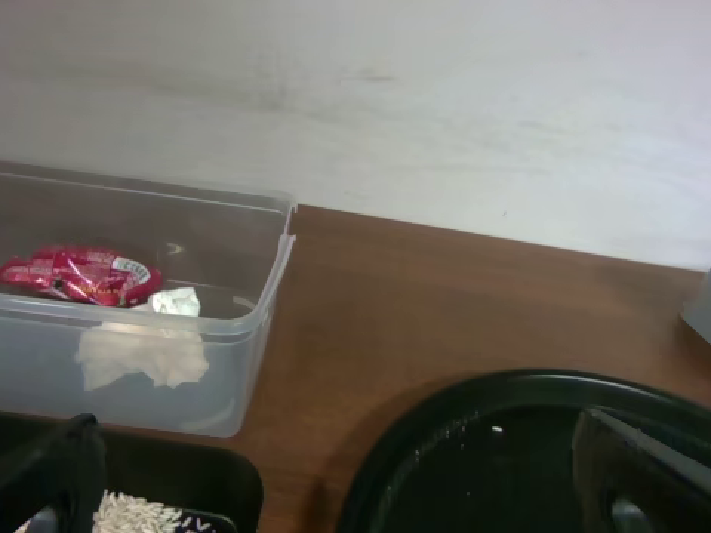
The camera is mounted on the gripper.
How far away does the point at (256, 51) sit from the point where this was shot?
55.4 centimeters

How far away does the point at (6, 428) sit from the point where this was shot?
24.2 centimeters

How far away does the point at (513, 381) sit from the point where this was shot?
35.6 centimeters

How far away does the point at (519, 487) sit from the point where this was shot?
29.4 centimeters

